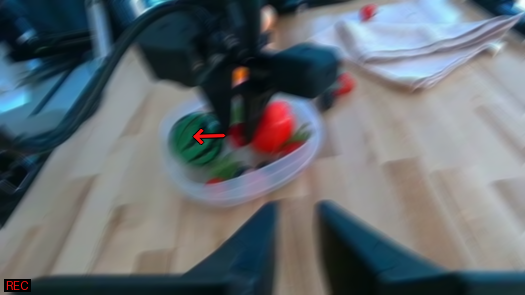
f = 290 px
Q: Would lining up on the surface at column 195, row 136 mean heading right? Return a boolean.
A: false
